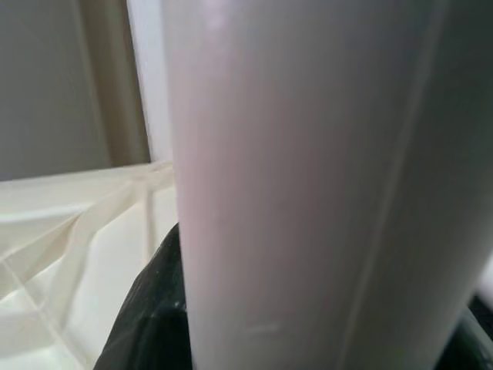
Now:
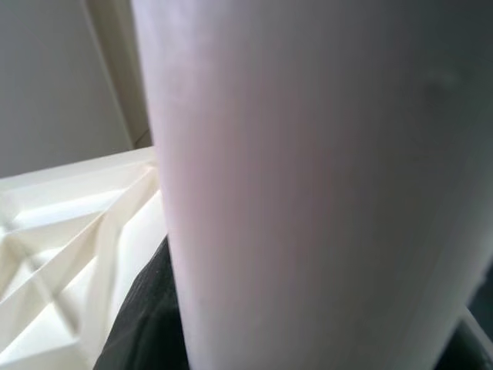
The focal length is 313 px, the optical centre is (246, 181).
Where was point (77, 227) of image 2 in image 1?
[50, 225]
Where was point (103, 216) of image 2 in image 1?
[78, 217]
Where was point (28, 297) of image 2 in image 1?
out of view
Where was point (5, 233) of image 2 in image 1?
out of view
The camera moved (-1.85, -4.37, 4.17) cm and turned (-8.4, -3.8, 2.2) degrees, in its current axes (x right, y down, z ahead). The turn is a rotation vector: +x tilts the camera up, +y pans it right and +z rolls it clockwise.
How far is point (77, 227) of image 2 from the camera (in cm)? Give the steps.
Match in image 1: (50, 225)
Lens distortion: small
Without the rotation = (50, 225) rotated by (8.4, 3.8, -2.2) degrees = (81, 185)
Parallax in y = 185 - 227 = -42 px
Pixels from centre = 185 - 181 = 4 px
Depth = (focal length * move down - pixels from centre * move ahead) / parallax = (313 * (-4.37) - 4 * 4.17) / (-42) = (-1367.81 - 16.68) / (-42) = -1384.49 / (-42) = 33.0 cm
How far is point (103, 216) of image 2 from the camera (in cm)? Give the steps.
Match in image 1: (78, 217)
Lens distortion: small
Without the rotation = (78, 217) rotated by (8.4, 3.8, -2.2) degrees = (106, 176)
Parallax in y = 176 - 216 = -40 px
Pixels from centre = 176 - 181 = -5 px
Depth = (focal length * move down - pixels from centre * move ahead) / parallax = (313 * (-4.37) - (-5) * 4.17) / (-40) = (-1367.81 - (-20.85)) / (-40) = -1346.96 / (-40) = 33.7 cm
